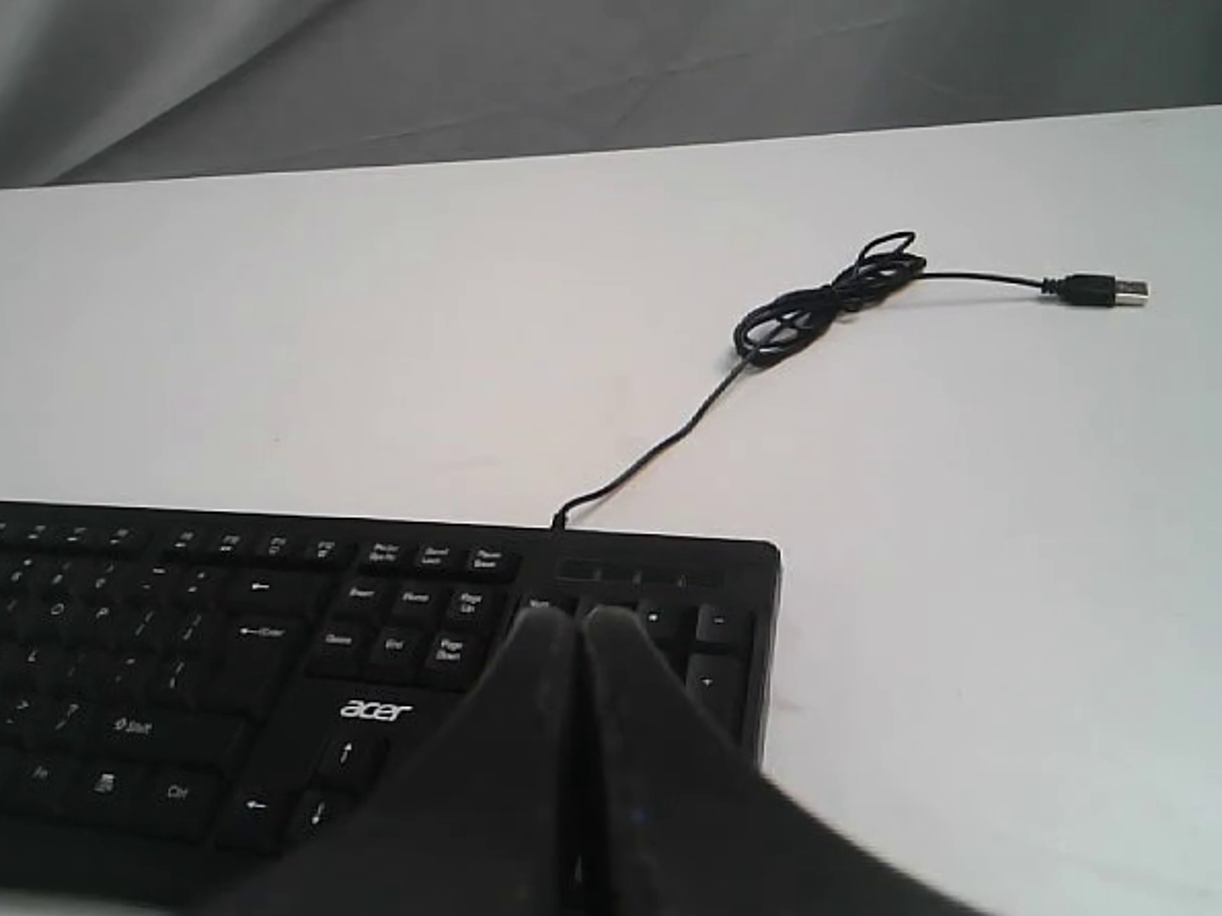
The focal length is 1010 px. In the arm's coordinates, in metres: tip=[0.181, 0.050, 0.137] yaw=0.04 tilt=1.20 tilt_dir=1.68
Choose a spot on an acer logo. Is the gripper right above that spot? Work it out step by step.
Acer logo: at (372, 709)
Spot straight below the gripper: below the image
Error right in the image ≈ -0.083 m
Error up in the image ≈ 0.109 m
Image right, in the arm's axes = (cos(yaw), sin(yaw)) = (cos(0.04), sin(0.04)) = (0.999, 0.040)
Image up, in the arm's axes = (-sin(yaw), cos(yaw)) = (-0.040, 0.999)
Move = error right · image right + error up · image up = -0.083 · (0.999, 0.040) + 0.109 · (-0.040, 0.999) = (-0.087, 0.106) m
Goal = tip + move = (0.181, 0.050) + (-0.087, 0.106) = (0.094, 0.156) m
Distance to move = √((-0.087)² + 0.106²) = 0.137 m
Lined up (within 0.02 m)? 0.137 ≥ 0.02, so no
